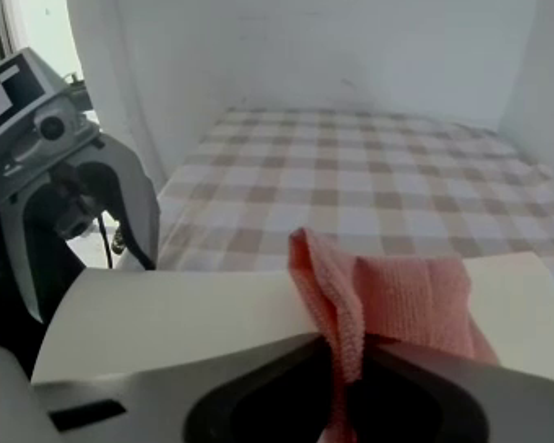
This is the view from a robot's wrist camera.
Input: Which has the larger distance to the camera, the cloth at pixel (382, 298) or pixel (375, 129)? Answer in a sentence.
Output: Pixel (375, 129), it's more distant.
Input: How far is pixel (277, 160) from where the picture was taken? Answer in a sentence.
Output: It's roughly 13.9 inches from the lens.
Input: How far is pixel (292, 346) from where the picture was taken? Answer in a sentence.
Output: Its depth is about 3.7 inches.
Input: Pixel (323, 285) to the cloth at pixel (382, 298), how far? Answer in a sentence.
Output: My estimate is 1.1 inches.
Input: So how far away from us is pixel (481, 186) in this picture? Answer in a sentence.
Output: I'd estimate 10.6 inches.
